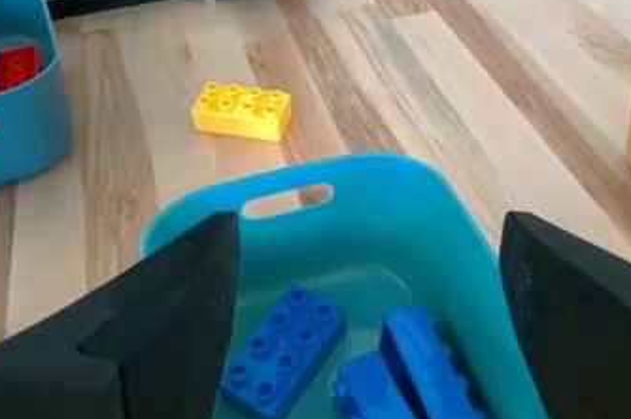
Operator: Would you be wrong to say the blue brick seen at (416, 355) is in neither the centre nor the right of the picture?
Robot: yes
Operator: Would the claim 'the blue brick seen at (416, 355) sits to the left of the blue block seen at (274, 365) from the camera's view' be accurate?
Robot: no
